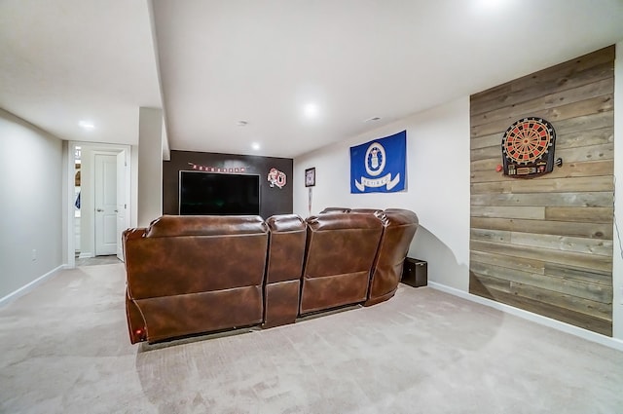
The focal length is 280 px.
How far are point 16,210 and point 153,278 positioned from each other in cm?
281

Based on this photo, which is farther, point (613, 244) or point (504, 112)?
point (504, 112)

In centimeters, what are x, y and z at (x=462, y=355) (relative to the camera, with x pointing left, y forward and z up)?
(-105, 195, -103)

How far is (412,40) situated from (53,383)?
325 cm

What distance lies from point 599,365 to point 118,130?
5523 millimetres

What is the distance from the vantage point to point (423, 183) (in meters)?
3.82

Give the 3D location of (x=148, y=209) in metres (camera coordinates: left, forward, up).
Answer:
(1.74, 3.01, -0.03)

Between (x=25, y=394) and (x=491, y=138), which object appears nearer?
(x=25, y=394)

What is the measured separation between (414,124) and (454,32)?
1985 millimetres

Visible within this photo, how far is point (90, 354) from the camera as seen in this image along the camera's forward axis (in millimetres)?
1964

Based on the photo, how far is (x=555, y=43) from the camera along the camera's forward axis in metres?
2.16

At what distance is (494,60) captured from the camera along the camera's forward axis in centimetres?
244

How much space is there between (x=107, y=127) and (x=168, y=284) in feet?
9.93

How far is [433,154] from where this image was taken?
3.67 metres

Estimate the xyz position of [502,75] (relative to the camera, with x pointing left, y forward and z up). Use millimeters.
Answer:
(-1839, 2703, 1264)

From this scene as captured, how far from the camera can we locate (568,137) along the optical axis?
7.86 ft

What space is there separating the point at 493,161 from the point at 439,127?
87 cm

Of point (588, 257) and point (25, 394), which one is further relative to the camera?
point (588, 257)

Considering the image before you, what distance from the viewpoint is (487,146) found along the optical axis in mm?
3035

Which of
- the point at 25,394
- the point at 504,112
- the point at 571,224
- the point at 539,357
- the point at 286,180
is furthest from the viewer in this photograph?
the point at 286,180

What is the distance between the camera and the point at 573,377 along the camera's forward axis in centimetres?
172

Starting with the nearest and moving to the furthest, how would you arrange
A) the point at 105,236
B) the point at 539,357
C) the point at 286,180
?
1. the point at 539,357
2. the point at 105,236
3. the point at 286,180

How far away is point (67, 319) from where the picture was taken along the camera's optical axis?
255 cm
